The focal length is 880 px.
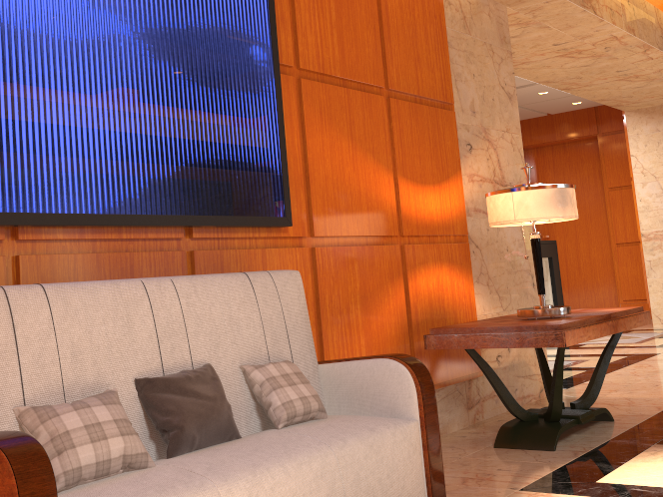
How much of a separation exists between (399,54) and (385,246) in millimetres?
1121

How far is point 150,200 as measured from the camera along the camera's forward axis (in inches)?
126

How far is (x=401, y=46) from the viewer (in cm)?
494

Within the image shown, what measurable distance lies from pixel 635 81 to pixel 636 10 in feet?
6.37

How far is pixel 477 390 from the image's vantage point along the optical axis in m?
5.35

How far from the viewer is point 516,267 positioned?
598cm

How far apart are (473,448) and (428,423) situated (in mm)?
1374

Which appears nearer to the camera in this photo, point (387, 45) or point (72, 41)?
point (72, 41)

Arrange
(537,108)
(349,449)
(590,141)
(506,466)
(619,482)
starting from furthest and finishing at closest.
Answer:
1. (590,141)
2. (537,108)
3. (506,466)
4. (619,482)
5. (349,449)

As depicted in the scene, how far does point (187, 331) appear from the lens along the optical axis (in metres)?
2.97

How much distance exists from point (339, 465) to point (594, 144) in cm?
1147

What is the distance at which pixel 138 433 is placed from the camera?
8.88 feet

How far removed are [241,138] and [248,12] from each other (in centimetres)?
58

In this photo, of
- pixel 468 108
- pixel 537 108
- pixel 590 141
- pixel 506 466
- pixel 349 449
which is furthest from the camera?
pixel 590 141

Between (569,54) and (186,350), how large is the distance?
19.9 feet

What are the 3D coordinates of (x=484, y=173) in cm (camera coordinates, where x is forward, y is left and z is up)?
(574, -98, 49)

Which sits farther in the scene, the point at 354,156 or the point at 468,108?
the point at 468,108

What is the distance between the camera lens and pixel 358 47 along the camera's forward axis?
4567mm

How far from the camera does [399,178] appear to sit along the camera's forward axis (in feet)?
15.7

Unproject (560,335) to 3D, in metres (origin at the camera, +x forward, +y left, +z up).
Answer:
(4.11, -1.03, -0.39)

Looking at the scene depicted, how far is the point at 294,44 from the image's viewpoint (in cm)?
414

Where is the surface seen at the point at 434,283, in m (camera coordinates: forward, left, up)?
(4.97, -0.57, -0.19)

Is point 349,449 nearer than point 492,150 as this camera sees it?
Yes
